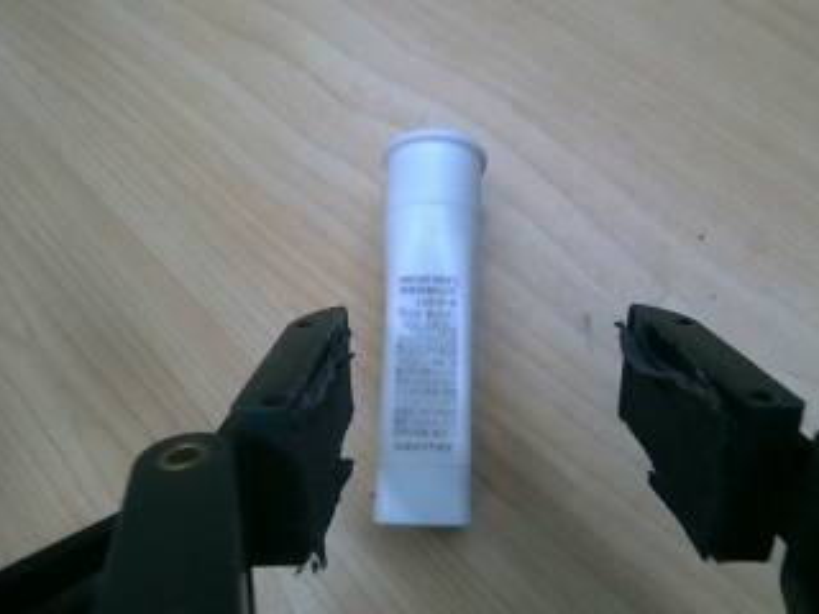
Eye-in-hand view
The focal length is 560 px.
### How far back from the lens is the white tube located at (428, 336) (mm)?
Approximately 121 mm.

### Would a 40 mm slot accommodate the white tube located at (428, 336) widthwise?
Yes.

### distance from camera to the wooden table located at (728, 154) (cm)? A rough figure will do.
Approximately 16 cm.

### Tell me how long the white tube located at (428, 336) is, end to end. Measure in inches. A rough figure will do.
Approximately 3 in.

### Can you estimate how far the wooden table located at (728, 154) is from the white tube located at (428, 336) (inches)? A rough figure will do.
Approximately 4 in.

